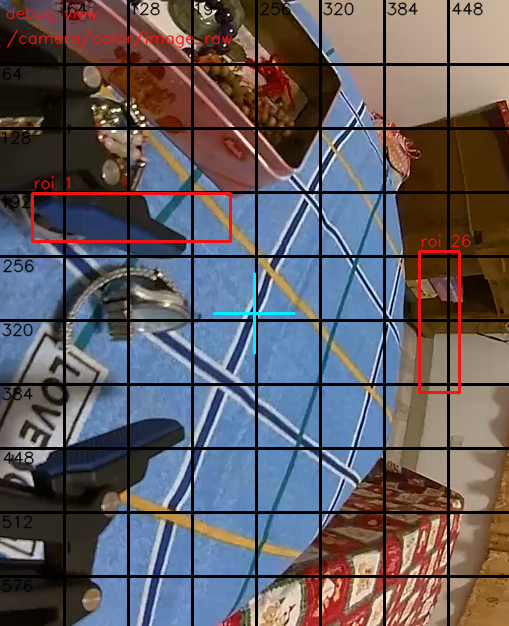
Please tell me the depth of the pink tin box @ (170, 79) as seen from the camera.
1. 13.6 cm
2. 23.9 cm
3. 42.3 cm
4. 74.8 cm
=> 1
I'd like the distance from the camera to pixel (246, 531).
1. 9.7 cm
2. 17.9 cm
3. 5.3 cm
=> 2
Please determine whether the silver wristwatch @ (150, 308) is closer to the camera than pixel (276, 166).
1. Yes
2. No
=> 1
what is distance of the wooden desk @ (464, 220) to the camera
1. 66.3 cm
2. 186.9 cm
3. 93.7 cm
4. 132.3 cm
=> 3
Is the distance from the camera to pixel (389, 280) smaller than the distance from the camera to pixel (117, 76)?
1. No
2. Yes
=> 1
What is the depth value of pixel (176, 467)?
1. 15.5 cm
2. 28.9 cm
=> 1
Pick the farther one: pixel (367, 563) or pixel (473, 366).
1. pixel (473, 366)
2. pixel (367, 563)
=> 1
